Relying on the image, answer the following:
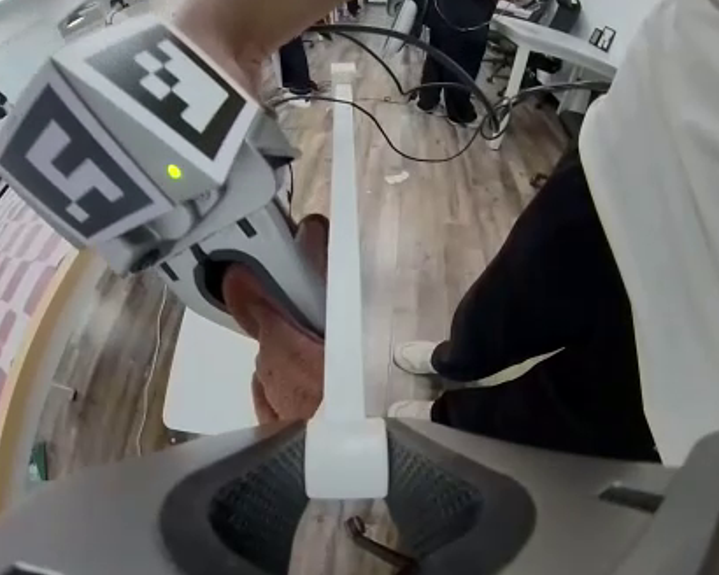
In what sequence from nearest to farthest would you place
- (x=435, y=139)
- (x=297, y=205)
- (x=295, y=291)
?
(x=295, y=291) < (x=297, y=205) < (x=435, y=139)

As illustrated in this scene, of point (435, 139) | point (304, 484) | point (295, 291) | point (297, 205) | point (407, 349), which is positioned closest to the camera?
point (304, 484)

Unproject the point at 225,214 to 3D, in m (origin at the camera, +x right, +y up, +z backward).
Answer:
(-0.060, 0.034, -0.108)

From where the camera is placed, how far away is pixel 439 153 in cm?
167.8

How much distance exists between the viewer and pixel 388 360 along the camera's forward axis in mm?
976

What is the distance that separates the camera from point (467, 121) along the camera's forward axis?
1.892 metres

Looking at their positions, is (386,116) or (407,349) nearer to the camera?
(407,349)

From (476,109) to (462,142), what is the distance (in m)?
0.648

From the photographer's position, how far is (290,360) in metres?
0.150

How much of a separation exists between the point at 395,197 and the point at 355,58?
110.77 inches

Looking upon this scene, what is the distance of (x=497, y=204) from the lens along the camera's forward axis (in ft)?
4.739

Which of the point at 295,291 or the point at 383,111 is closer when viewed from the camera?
the point at 295,291

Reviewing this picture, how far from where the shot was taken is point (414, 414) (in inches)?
31.46

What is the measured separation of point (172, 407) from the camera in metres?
0.448

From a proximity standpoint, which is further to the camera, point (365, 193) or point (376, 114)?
point (376, 114)

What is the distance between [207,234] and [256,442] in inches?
3.76

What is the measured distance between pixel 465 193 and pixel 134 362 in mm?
1898

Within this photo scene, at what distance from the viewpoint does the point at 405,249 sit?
1.255 meters

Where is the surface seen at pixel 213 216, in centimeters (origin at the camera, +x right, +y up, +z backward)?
(-6.6, 3.3, -10.8)

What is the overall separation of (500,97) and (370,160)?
1.818m

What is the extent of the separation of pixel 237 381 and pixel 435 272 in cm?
96.0

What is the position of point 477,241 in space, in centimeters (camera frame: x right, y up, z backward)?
(60.1, 23.6, -129.9)

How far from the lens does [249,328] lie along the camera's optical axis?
0.501ft
